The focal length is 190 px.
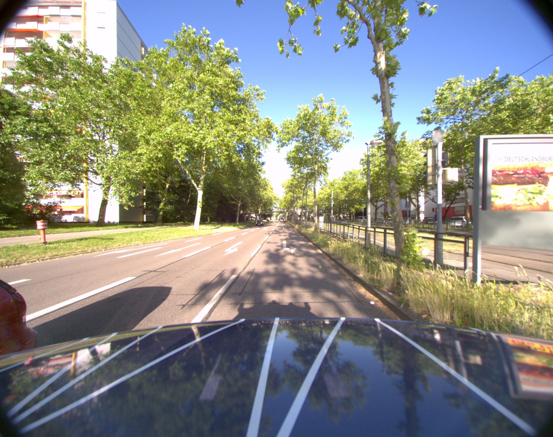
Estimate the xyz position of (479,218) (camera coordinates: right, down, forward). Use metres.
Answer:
(3.38, -0.03, 3.24)

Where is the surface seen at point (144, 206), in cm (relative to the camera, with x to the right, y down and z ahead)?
(-2404, -265, 3517)

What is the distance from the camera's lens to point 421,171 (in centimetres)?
2924

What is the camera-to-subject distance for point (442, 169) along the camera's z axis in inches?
214

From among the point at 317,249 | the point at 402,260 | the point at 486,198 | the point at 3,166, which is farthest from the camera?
the point at 3,166

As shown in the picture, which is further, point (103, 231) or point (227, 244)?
point (103, 231)

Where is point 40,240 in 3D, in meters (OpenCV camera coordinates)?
(-14.49, 1.22, 11.87)

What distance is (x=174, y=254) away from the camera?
32.9ft

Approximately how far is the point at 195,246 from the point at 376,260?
11.0m

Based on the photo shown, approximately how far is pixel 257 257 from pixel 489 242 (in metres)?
7.05

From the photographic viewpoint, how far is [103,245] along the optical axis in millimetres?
11541

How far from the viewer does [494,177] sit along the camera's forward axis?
3097 millimetres

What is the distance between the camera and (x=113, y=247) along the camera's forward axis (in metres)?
11.4

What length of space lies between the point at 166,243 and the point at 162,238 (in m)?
1.52

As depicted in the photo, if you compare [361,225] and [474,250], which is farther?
[361,225]

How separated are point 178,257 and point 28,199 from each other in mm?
15061

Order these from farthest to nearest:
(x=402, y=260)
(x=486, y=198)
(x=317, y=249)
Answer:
1. (x=317, y=249)
2. (x=402, y=260)
3. (x=486, y=198)

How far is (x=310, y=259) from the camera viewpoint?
7.79 meters

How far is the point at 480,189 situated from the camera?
10.5ft

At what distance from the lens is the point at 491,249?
3144mm

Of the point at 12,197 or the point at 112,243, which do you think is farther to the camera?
the point at 12,197

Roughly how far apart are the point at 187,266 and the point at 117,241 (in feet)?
29.7

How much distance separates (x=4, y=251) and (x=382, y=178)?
3796 centimetres
